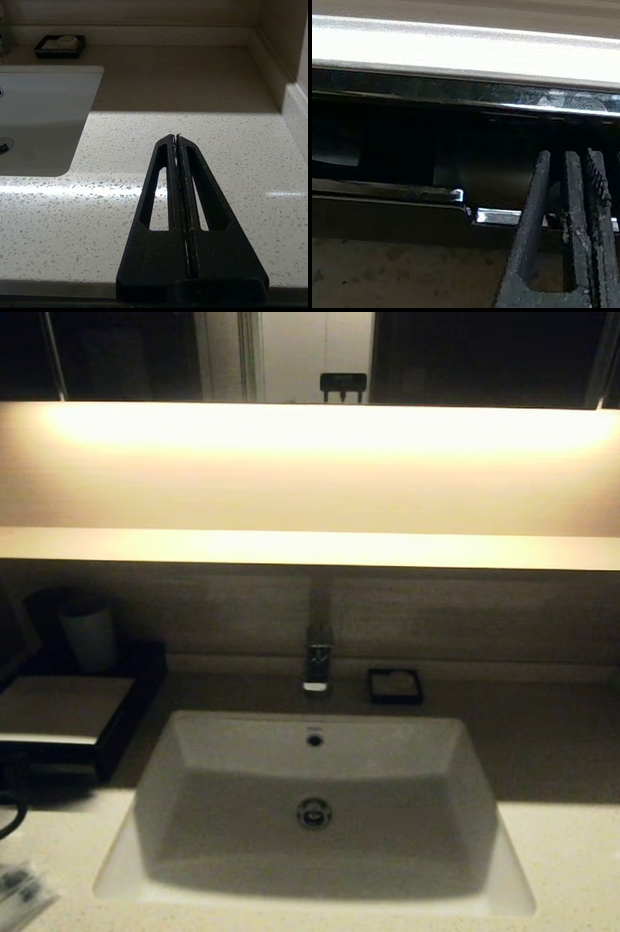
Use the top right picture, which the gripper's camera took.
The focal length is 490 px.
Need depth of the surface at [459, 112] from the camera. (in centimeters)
Approximately 10.7 centimeters.

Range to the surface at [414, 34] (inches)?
About 4.5 inches.

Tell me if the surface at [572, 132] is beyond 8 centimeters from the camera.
Yes

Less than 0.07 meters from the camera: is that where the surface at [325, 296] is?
No

